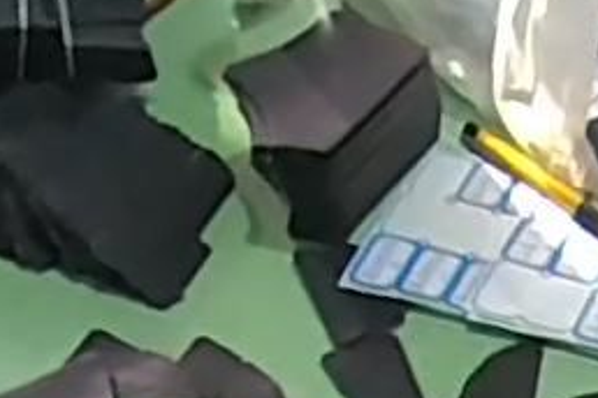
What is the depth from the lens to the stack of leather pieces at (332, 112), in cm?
73.2
